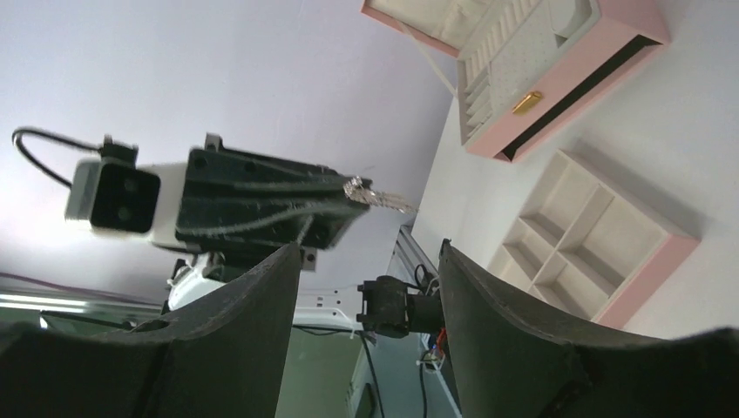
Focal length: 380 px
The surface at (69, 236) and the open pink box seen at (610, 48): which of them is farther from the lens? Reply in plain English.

In this photo, of the surface at (69, 236) and the open pink box seen at (610, 48), the more distant one is the surface at (69, 236).

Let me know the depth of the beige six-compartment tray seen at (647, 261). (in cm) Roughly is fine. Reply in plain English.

The distance from the camera to the beige six-compartment tray seen at (647, 261) comes out to 30 cm.

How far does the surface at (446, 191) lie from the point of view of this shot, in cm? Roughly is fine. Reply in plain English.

The distance from the camera to the surface at (446, 191) comes out to 73 cm.

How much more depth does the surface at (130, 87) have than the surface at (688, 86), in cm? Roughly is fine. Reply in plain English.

Along the optical axis, the surface at (130, 87) is offset behind the surface at (688, 86) by 38 cm.

